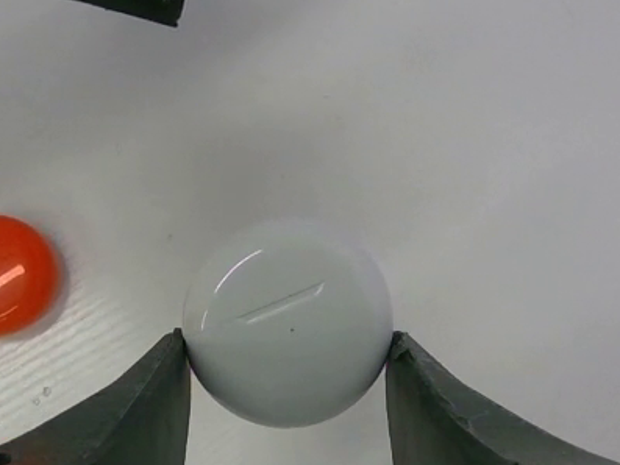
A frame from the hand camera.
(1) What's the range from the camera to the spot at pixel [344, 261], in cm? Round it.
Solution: about 13cm
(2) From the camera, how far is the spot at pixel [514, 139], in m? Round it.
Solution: about 0.30m
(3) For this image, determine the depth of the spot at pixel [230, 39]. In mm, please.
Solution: about 294mm
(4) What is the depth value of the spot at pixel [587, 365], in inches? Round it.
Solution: about 11in
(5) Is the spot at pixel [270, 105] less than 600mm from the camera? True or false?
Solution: true
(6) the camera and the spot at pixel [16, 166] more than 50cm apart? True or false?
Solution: false
